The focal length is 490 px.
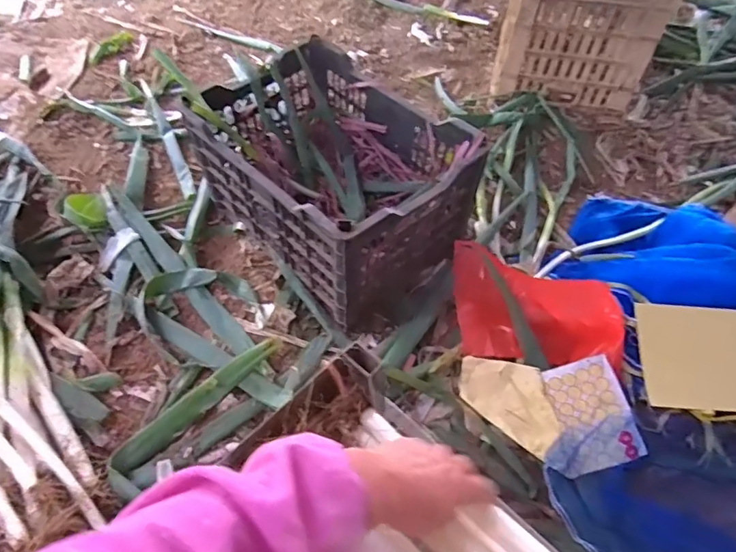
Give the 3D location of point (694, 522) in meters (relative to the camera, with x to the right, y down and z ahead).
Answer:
(0.472, 0.358, 0.720)

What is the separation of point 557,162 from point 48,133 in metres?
1.220

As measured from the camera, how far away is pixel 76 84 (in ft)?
4.125

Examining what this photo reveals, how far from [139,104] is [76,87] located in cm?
18.5

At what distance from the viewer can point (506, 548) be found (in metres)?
0.455

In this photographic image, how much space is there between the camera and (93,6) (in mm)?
1571

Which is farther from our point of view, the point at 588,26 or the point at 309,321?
the point at 588,26

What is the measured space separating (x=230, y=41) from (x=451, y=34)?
677mm

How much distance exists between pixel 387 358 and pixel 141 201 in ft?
2.102

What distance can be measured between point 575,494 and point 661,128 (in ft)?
3.132

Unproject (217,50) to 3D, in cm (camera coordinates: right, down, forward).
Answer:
(-44.7, -66.7, 143.2)

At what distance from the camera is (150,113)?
1.184 meters

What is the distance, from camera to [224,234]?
41.82 inches

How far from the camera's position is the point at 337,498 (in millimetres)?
325

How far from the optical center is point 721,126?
1.226 meters

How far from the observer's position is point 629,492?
73.5 cm

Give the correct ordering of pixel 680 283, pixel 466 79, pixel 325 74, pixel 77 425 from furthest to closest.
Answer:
pixel 466 79, pixel 325 74, pixel 680 283, pixel 77 425

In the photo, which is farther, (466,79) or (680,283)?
(466,79)

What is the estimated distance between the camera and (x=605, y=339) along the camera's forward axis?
0.779m

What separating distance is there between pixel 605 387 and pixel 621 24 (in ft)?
2.696

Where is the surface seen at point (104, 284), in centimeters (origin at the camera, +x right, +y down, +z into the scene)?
(-50.4, 1.7, 91.5)

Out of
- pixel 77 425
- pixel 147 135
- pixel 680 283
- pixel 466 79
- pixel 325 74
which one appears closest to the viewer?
pixel 77 425

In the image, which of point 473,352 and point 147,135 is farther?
point 147,135
